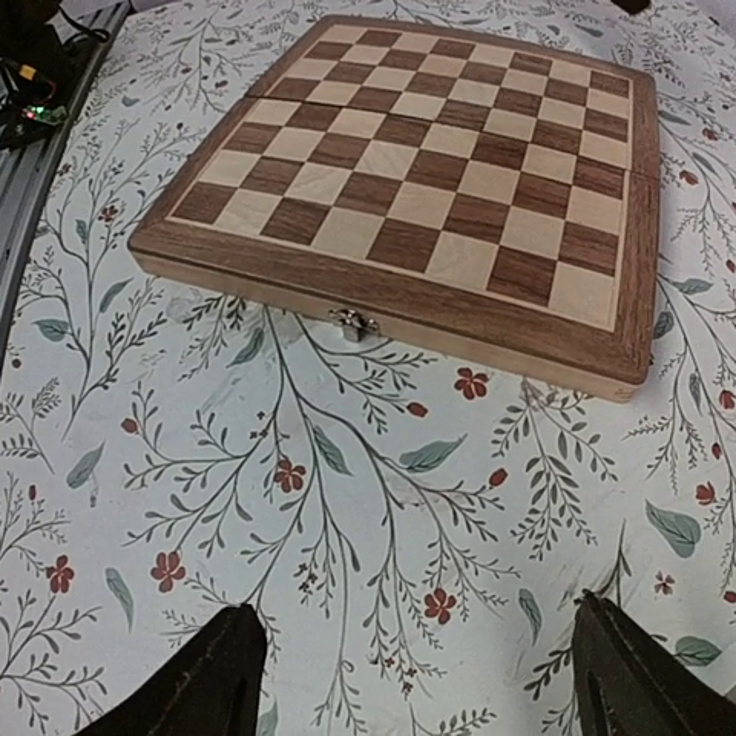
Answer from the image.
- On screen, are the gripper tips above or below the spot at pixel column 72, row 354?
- below
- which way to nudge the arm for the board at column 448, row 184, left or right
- right
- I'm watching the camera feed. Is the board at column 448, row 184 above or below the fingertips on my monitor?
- above
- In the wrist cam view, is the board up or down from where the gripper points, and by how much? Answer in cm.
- 5.9 centimetres up
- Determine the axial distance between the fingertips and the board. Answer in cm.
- 23.1 centimetres
